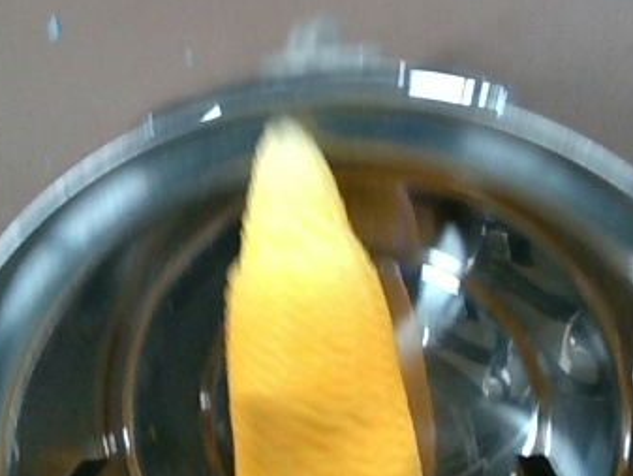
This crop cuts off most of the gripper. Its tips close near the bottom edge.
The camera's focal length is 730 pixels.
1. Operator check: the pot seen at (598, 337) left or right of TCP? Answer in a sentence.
It's right for the pot.
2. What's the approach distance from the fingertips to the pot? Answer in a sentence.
The pot is 48 mm ahead.
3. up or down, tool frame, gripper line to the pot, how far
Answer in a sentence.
That's 17 mm up, gripper frame.
